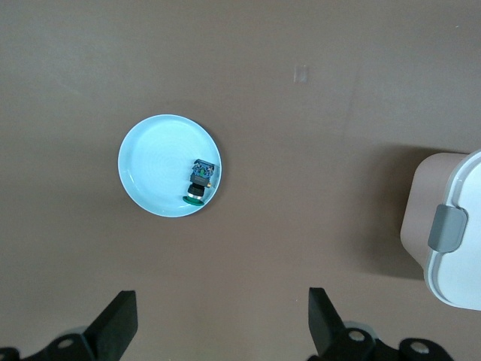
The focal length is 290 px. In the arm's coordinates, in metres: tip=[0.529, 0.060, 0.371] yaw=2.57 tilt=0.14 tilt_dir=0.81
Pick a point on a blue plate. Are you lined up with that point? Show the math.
Blue plate: at (155, 166)
Where the gripper would land: (242, 171)
Gap right in the image ≈ -0.159 m
Gap up in the image ≈ 0.012 m
Image right, in the arm's axes = (cos(yaw), sin(yaw)) = (cos(2.57), sin(2.57)) = (-0.841, 0.541)
Image up, in the arm's axes = (-sin(yaw), cos(yaw)) = (-0.541, -0.841)
Move = gap right * image right + gap up * image up = -0.159 * (-0.841, 0.541) + 0.012 * (-0.541, -0.841) = (0.127, -0.096) m
New position = tip + move = (0.529, 0.060) + (0.127, -0.096) = (0.656, -0.036) m
Length of the move = sqrt(0.127^2 + (-0.096)^2) = 0.159 m
Lined up (within 0.02 m)? 0.159 >= 0.02, so no
